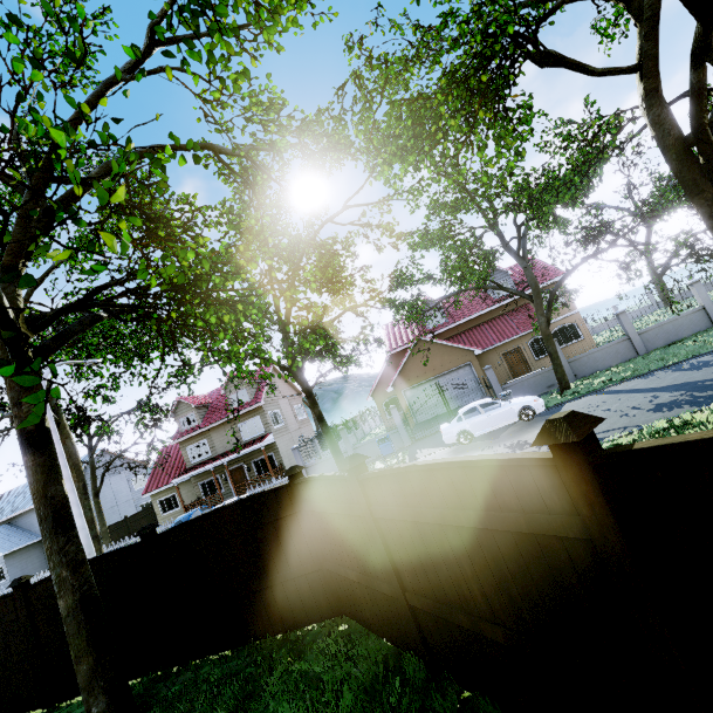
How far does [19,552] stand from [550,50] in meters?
48.5

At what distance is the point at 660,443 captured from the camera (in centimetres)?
182

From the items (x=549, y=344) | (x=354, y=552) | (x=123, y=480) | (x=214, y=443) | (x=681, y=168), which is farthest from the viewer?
(x=123, y=480)

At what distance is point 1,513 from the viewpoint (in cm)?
3726

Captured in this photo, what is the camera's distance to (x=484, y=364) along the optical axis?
28930 millimetres

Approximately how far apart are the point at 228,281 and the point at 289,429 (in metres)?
26.4

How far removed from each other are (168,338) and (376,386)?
67.5ft

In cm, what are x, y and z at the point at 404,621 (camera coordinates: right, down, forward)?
(59, 324, 462)

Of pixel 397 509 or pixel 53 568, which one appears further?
pixel 53 568

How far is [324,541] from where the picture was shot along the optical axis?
618cm

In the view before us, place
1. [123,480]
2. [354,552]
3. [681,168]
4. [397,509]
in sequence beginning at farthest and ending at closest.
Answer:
[123,480] → [681,168] → [354,552] → [397,509]

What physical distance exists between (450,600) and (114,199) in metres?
4.41

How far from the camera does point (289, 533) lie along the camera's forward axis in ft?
21.9

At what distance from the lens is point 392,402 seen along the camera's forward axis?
107 ft

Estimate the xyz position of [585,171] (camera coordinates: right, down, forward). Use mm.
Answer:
(6200, -5000, 9991)

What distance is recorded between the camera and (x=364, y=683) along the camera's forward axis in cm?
462

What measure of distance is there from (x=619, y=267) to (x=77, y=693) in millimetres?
24280

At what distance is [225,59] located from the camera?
200 inches

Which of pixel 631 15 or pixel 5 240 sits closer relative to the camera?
pixel 5 240

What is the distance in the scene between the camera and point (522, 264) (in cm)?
1864

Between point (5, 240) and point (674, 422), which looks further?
point (674, 422)

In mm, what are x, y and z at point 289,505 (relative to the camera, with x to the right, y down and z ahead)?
(-1179, 2629, 6677)

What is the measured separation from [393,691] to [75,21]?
782 centimetres
